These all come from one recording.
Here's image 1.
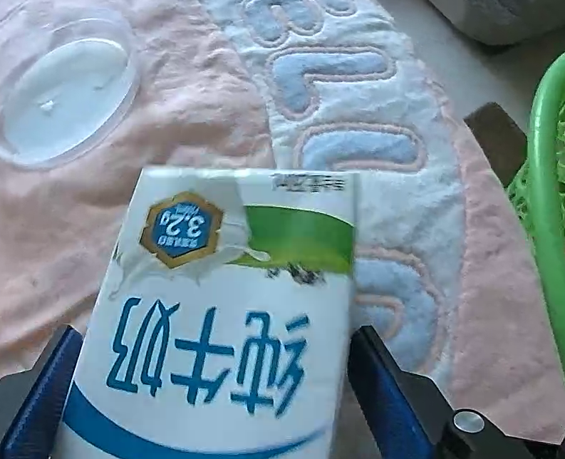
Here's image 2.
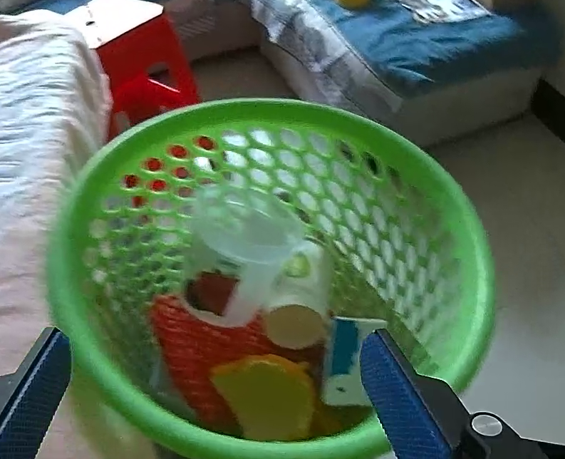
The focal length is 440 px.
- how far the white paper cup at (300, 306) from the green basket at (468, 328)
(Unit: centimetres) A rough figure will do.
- about 15 centimeters
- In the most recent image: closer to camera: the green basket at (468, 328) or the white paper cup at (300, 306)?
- the green basket
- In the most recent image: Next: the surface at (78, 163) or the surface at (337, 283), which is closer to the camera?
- the surface at (78, 163)
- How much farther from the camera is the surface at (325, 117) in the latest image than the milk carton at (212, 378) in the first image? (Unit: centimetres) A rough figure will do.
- 25 centimeters
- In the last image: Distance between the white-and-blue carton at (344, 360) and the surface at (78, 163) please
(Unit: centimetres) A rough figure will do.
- about 25 centimeters
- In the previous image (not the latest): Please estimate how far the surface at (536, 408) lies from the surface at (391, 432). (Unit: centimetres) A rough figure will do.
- about 8 centimeters
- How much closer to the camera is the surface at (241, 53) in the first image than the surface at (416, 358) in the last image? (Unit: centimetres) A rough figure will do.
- 10 centimeters
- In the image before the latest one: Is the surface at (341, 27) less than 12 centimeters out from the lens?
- nope
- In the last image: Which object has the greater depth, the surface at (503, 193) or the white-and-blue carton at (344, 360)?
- the surface at (503, 193)
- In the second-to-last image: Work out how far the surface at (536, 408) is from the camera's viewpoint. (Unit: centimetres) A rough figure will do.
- about 13 centimeters
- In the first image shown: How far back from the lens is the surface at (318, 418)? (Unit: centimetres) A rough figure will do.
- about 9 centimeters
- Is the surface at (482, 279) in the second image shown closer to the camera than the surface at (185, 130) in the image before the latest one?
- nope
